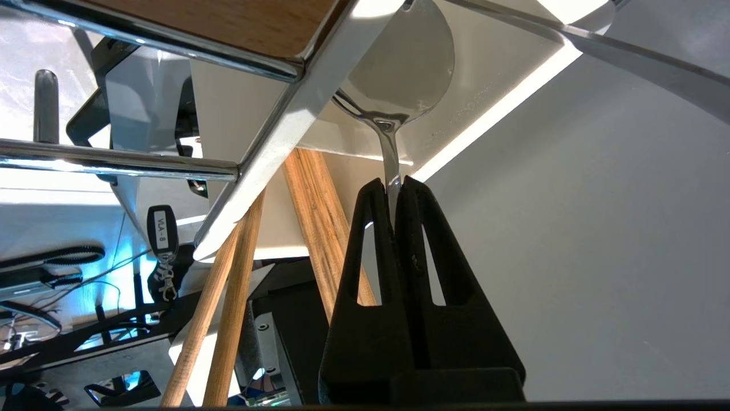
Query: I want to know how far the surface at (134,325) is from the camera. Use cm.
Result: 35.8
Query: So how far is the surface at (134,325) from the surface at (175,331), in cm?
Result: 4.1
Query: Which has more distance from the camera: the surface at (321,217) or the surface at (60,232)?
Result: surface at (60,232)
